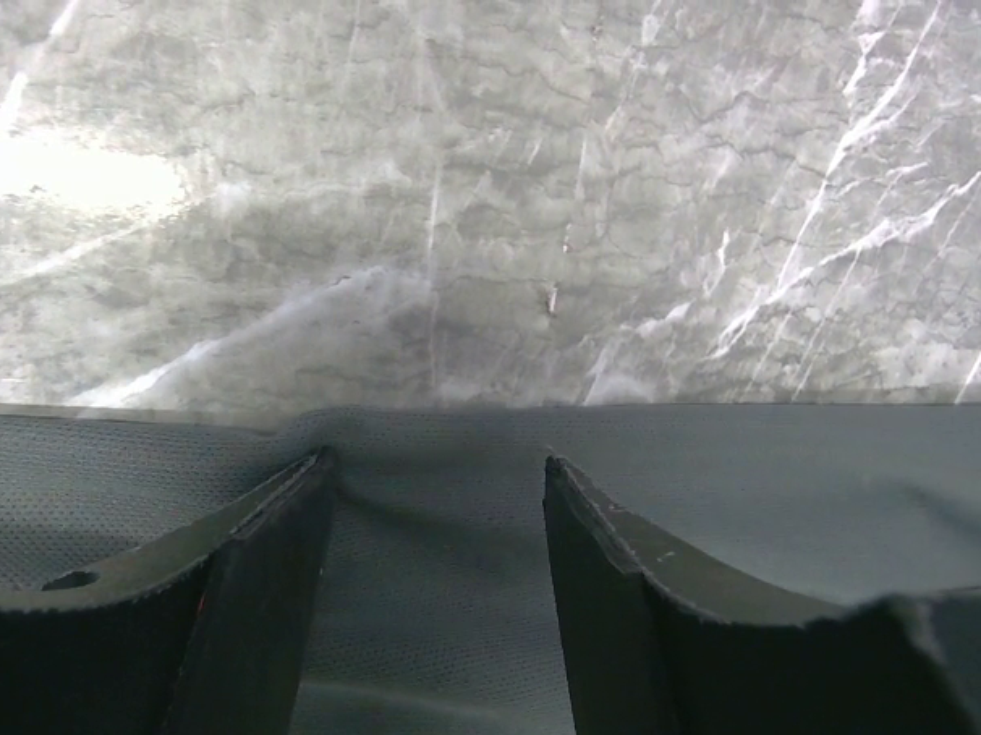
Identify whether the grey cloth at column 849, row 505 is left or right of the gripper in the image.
Right.
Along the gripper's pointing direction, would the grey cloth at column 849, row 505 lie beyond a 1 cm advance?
Yes.
